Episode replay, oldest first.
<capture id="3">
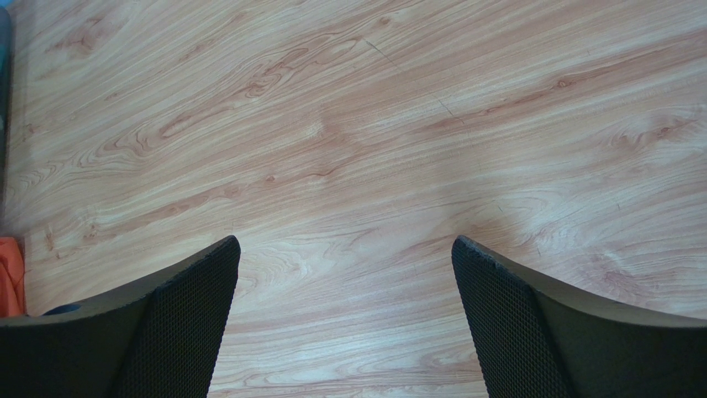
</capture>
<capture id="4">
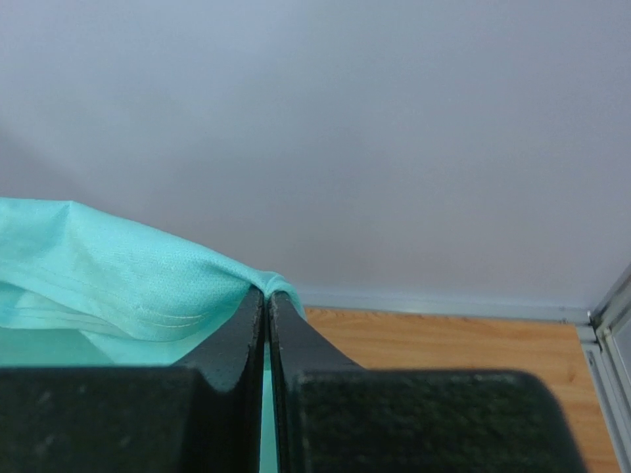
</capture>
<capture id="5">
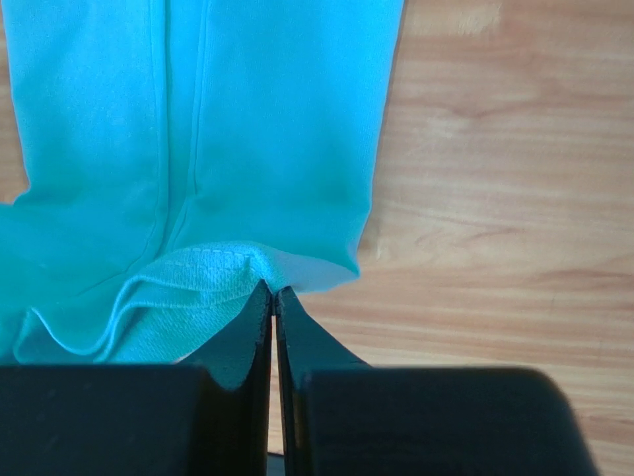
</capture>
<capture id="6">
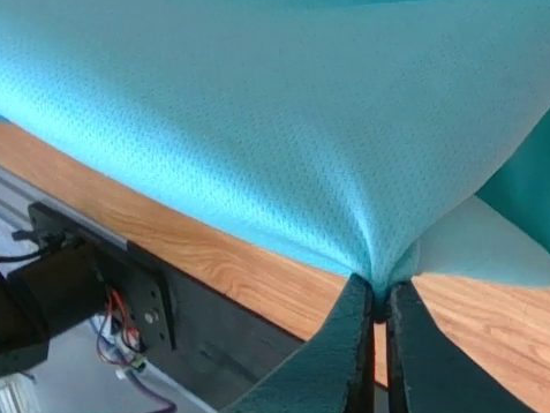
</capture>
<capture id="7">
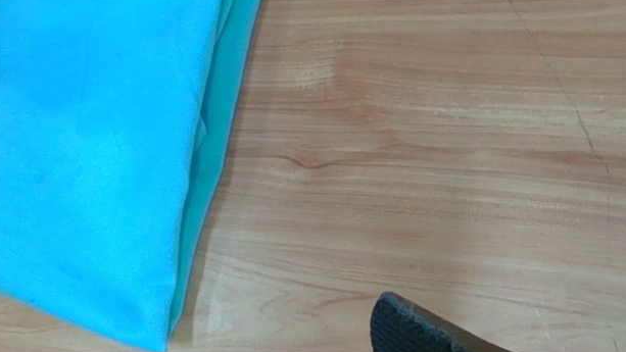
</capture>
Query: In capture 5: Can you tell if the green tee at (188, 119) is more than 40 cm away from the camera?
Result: No.
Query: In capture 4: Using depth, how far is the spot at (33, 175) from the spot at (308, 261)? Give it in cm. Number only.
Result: 44.4
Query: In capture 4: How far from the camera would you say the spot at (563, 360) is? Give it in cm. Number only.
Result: 65.8
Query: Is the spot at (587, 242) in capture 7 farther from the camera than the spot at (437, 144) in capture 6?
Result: Yes.
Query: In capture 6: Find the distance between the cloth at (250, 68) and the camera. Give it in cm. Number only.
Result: 17.9
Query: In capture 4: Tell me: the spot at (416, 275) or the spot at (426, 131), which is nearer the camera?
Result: spot at (426, 131)
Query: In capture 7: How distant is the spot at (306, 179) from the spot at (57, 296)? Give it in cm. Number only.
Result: 14.4
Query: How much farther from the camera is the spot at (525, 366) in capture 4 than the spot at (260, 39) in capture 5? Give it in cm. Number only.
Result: 42.8
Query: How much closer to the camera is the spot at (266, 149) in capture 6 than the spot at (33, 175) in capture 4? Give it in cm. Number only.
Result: 43.7
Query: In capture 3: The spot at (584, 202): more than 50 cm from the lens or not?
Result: No.
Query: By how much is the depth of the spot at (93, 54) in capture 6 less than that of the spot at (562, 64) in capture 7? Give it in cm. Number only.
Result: 13.1
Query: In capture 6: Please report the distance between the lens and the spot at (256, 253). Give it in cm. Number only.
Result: 47.3
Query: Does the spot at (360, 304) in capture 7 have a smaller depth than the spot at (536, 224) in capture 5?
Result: No.
